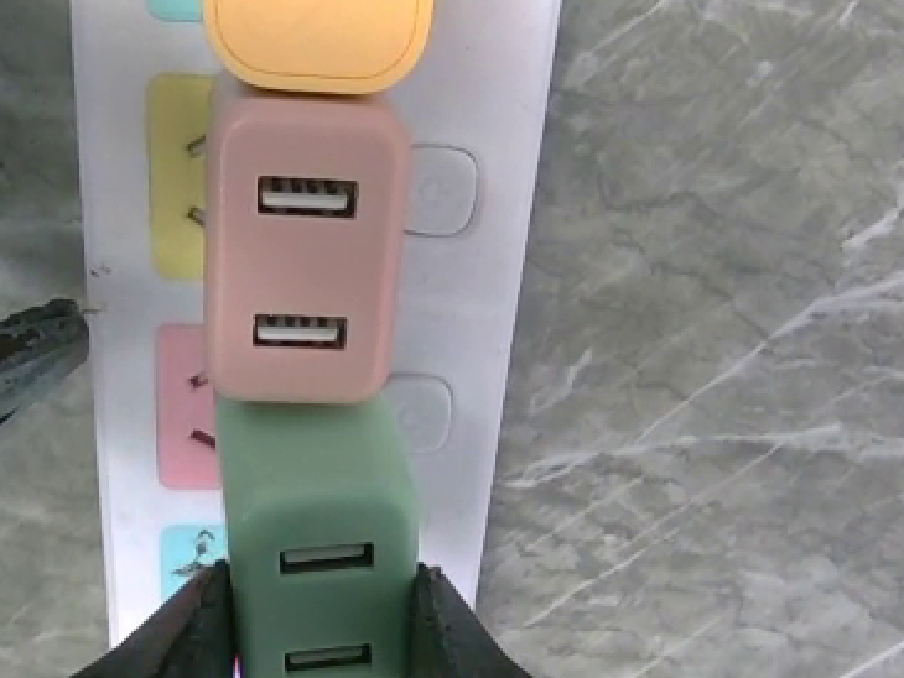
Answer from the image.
Q: Suppose someone at the camera is told the pink charger is leftward of the white power strip. Were they told the truth?
A: yes
Q: Suppose a detector swapped the horizontal pixel positions of the white power strip and the teal socket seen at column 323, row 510, with x growing rightward. Would the x-value it gives the white power strip be too small or too large?
A: too small
Q: Is the pink charger most distant from the right or left edge of the photo?
A: right
Q: If your eyes travel up the frame, which of the teal socket or the pink charger is the final one they meet?
A: the pink charger
